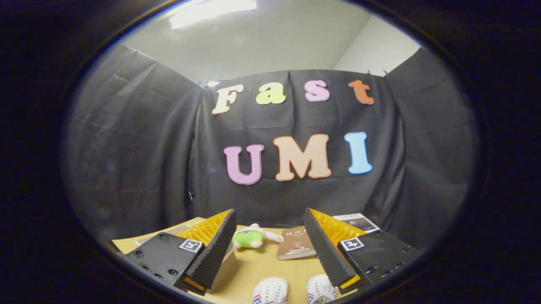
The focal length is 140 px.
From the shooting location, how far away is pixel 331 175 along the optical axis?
2.747 ft

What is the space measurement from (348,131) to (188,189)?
1347 mm

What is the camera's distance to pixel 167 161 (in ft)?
2.70

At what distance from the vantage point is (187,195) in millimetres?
962

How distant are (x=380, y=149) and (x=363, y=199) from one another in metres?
0.39

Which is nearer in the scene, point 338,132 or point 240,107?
point 338,132

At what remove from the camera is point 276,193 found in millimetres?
915

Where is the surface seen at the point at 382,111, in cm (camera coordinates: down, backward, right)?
(-39.7, -74.5, 81.2)

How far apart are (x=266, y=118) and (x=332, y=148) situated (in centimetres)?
53.9

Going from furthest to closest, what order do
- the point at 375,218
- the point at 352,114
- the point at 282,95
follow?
the point at 282,95 → the point at 352,114 → the point at 375,218

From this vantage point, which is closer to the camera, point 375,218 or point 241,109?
point 375,218

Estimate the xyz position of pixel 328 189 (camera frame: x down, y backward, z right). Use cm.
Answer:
(23.8, -83.2, 35.4)

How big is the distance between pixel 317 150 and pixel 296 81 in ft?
2.28

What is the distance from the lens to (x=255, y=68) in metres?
1.60

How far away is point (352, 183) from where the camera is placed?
780 millimetres

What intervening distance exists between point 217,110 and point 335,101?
1.00m

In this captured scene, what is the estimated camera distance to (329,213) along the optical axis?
2.643ft

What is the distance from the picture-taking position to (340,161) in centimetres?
83.2

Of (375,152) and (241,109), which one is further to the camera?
(241,109)

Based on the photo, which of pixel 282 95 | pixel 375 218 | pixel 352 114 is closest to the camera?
pixel 375 218

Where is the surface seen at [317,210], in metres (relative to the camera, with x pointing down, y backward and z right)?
(0.403, -0.835, 0.290)

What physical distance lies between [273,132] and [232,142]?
0.33 metres

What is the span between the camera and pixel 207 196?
1.01m
